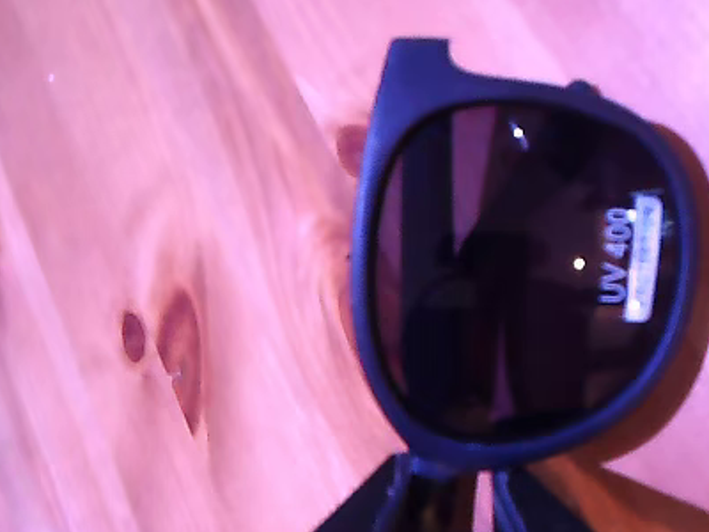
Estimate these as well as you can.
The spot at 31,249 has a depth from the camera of 11.6 inches.
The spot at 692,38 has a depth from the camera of 4.7 inches.
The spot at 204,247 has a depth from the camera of 8.6 inches.
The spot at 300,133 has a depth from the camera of 7.3 inches.
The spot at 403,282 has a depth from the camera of 4.6 inches.
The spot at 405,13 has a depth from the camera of 6.4 inches.
